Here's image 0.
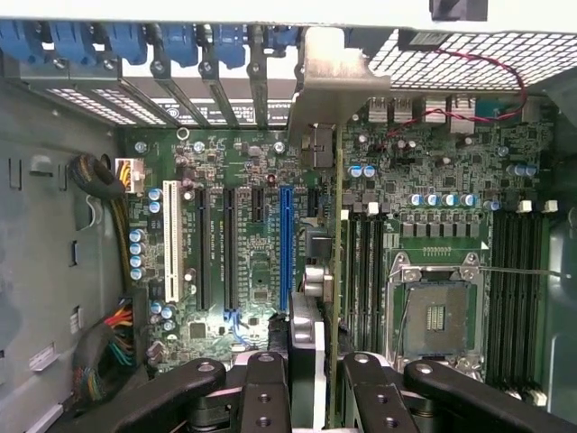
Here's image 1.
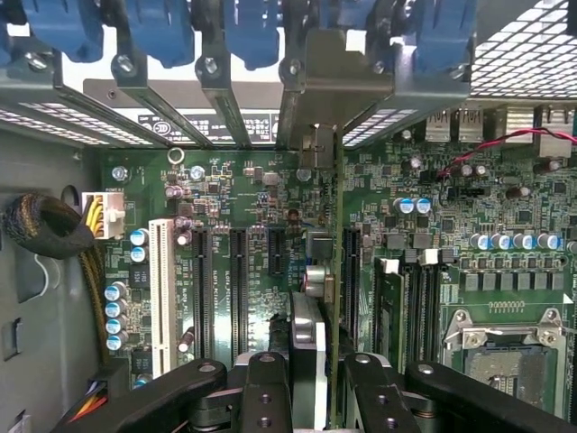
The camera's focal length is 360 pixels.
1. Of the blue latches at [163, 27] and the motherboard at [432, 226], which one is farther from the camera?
The motherboard.
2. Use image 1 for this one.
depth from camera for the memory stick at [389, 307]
Approximately 18.6 cm.
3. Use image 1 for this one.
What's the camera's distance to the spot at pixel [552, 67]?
Approximately 12.5 cm.
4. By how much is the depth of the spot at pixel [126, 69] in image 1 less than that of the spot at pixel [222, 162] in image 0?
17.5 cm.
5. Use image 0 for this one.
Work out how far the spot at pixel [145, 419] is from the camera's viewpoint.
Approximately 7.8 cm.
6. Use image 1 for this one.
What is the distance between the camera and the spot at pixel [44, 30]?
Approximately 7.3 cm.
